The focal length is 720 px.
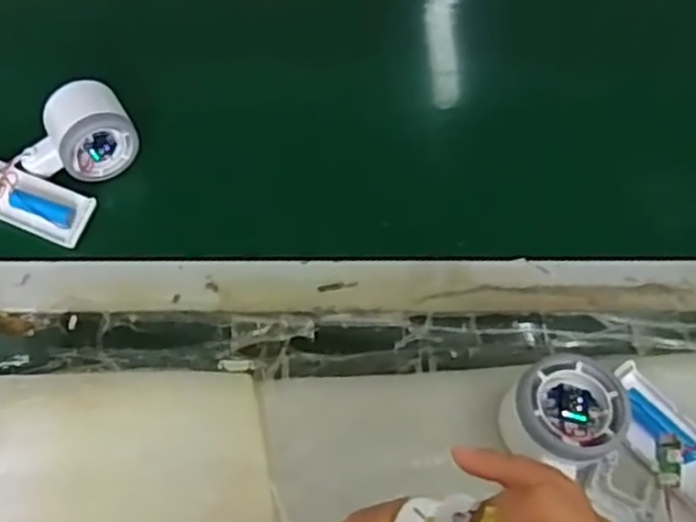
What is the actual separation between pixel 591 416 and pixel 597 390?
0.048 feet

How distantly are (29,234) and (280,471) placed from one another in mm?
253

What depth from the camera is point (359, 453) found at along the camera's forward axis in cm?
43.5

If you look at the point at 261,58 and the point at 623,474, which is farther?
the point at 261,58

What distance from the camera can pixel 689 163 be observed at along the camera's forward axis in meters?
0.60

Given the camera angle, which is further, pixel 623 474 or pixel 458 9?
pixel 458 9

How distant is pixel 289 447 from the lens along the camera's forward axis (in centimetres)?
42.8

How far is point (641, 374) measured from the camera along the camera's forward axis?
46.9 centimetres

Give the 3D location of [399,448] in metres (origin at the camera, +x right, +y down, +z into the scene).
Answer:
(0.029, 0.114, 0.438)

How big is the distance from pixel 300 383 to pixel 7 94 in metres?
0.34

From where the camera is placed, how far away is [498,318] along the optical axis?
1.605 ft

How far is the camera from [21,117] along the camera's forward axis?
0.56m

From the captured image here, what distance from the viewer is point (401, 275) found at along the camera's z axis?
0.50 m

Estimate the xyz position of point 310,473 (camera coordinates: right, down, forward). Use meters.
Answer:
(-0.024, 0.127, 0.424)

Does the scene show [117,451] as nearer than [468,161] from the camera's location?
Yes

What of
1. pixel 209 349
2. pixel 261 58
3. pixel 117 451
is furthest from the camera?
pixel 261 58

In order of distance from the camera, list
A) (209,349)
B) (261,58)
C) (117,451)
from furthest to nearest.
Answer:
(261,58)
(209,349)
(117,451)

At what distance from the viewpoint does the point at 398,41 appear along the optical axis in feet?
2.23

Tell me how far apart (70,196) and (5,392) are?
0.15 m

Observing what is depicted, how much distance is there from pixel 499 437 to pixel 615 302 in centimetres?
13.2

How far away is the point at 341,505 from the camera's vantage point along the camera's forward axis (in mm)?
418

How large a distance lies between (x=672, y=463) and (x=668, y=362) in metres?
0.09

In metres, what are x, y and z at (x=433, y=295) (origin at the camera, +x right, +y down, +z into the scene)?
(0.054, 0.024, 0.493)
